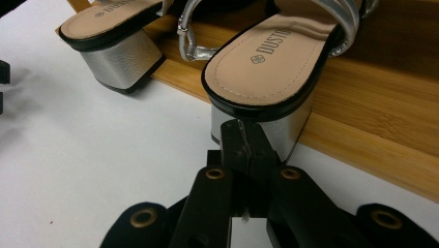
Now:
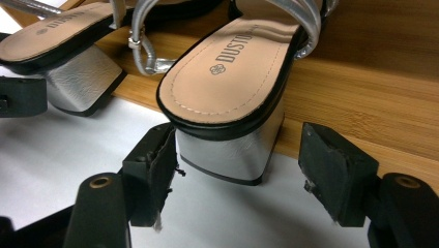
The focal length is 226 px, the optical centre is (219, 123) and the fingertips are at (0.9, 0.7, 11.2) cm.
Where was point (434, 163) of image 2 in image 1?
out of view
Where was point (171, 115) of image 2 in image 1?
[215, 95]
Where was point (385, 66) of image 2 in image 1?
[419, 72]
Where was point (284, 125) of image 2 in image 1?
[310, 118]
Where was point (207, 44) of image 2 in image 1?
[248, 36]
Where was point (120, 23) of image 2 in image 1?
[166, 11]
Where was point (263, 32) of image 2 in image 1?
[301, 29]
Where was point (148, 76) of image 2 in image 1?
[187, 62]
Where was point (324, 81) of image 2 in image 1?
[355, 81]
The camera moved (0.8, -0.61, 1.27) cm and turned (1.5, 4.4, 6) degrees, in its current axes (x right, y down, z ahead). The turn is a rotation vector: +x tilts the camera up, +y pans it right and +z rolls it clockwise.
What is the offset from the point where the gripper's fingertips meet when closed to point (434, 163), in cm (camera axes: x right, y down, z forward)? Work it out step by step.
In image 1: out of view, so can't triangulate
Depth by eye ≈ 11.1 cm
Right of the camera = (x − centre x) × depth / focal length = (434 − 219) × 11.1 / 226 = 10.6 cm
Down from the camera = (y − centre y) × depth / focal length = (163 − 123) × 11.1 / 226 = 2.0 cm
Offset = (right, down, depth) − fingertips = (10.6, 2.0, 11.1) − (0.9, 0.7, 11.2) = (9.7, 1.3, -0.1) cm
Between the fingers? no
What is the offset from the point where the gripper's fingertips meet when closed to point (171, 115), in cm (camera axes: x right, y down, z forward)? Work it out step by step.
In image 1: (215, 95)
Lens distortion: small
Corrected for the turn = (215, 95) rotated by (-1.5, -4.4, -6) degrees = (195, 102)
Disparity in x = 195 − 171 = 24 px
Pixels from centre = 195 − 219 = -24 px
Depth = (focal length × move right − pixels from centre × move ahead) / disparity = (226 × 0.8 − (-24) × 1.27) / 24 = (180.8 − (-30.48)) / 24 = 211.28 / 24 = 8.8 cm
Right of the camera = (x − centre x) × depth / focal length = (171 − 219) × 8.8 / 226 = -1.9 cm
Down from the camera = (y − centre y) × depth / focal length = (115 − 123) × 8.8 / 226 = -0.3 cm
Offset = (right, down, depth) − fingertips = (-1.9, -0.3, 8.8) − (0.9, 0.7, 11.2) = (-2.8, -1.0, -2.4) cm
Between the fingers? maybe
